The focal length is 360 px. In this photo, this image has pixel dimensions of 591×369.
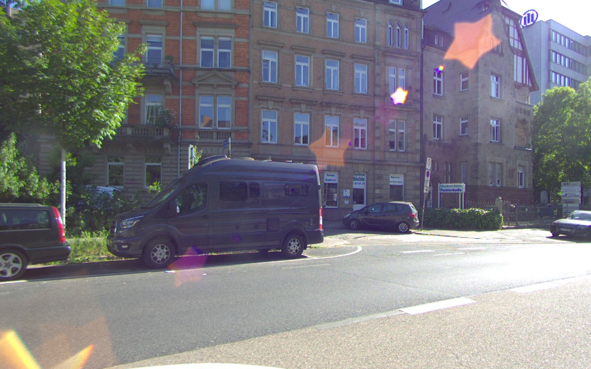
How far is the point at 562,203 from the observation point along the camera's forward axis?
31.5m

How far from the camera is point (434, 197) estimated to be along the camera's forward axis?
97.8 feet

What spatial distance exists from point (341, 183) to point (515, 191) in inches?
676

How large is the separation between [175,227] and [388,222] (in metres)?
14.1

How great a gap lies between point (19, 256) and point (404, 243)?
42.1 ft

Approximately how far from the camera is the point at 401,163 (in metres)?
27.6

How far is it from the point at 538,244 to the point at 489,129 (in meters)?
17.7

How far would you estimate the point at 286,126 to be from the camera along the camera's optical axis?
81.3 feet

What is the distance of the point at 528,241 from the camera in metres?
17.8

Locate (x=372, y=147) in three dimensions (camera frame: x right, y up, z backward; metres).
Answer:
(5.67, 2.60, -27.03)

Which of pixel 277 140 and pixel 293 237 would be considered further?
pixel 277 140

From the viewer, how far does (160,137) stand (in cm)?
2201

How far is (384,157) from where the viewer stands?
89.5 feet

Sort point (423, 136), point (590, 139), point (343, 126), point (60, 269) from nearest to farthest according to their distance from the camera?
1. point (60, 269)
2. point (343, 126)
3. point (423, 136)
4. point (590, 139)

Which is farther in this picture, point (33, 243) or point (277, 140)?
point (277, 140)

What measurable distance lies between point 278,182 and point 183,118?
15171mm

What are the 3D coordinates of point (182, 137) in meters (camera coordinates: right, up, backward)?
(-7.29, 2.91, -23.03)

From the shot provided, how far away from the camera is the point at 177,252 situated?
8445 millimetres

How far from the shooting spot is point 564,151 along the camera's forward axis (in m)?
38.9

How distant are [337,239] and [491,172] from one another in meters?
21.4

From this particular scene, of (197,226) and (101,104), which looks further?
(101,104)

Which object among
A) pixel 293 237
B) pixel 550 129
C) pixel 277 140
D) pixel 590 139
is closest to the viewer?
pixel 293 237

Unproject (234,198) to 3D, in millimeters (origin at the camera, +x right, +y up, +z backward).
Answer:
(-1656, -374, -9659)
